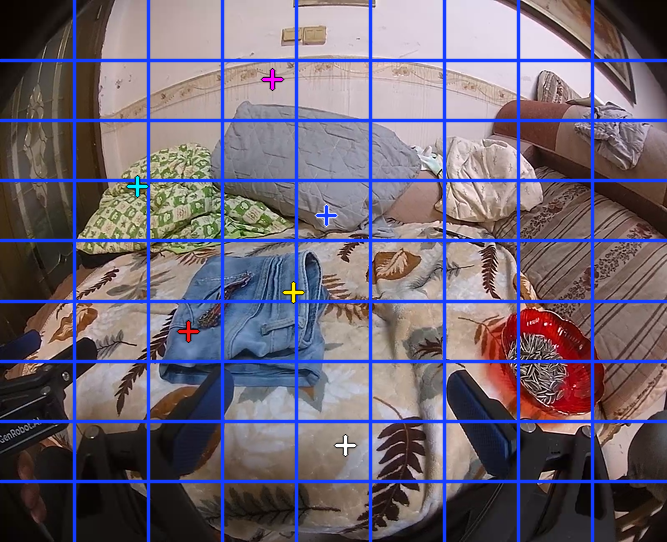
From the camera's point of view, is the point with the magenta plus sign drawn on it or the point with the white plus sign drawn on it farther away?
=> I'd go with the point with the magenta plus sign drawn on it.
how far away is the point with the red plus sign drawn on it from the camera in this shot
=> About 28.2 centimetres from the camera.
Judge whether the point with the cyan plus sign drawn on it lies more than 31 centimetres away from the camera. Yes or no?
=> yes
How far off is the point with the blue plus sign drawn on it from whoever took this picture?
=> Close to 60.3 centimetres.
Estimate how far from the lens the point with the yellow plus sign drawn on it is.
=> 33.2 centimetres from the camera.
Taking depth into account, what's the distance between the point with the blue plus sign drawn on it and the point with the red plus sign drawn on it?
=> It comes to 43.0 centimetres.
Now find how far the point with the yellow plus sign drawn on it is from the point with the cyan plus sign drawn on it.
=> Close to 76.1 centimetres.
